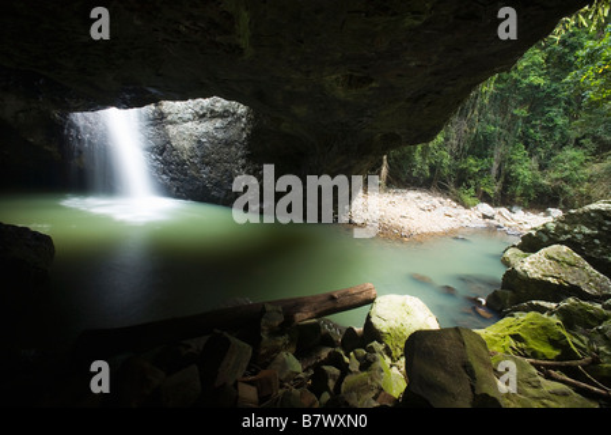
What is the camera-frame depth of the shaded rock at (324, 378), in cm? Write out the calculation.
Edges: (310, 378), (341, 378)
Real size parallel to the image plane: about 24.7 cm
Apparent size = 341 - 310 = 31 px
Focal length: about 260 px
Distance from the camera = focal length * real size / apparent size = 260 * 24.7 / 31 = 207.2 cm
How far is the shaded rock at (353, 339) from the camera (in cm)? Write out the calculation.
Edges: (349, 326), (349, 352)
Real size parallel to the image plane: about 28.7 cm
Apparent size = 352 - 326 = 26 px
Distance from the camera = focal length * real size / apparent size = 260 * 28.7 / 26 = 287.0 cm
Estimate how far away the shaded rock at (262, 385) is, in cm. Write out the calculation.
Edges: (239, 382), (274, 370)
Real size parallel to the image plane: about 27.9 cm
Apparent size = sqrt((274 - 239)^2 + (382 - 370)^2) = 37 px
Distance from the camera = focal length * real size / apparent size = 260 * 27.9 / 37 = 196.1 cm
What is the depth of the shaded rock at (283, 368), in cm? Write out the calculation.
Edges: (276, 355), (297, 375)
Real size parallel to the image plane: about 24.5 cm
Apparent size = sqrt((297 - 276)^2 + (375 - 355)^2) = 29 px
Distance from the camera = focal length * real size / apparent size = 260 * 24.5 / 29 = 219.7 cm
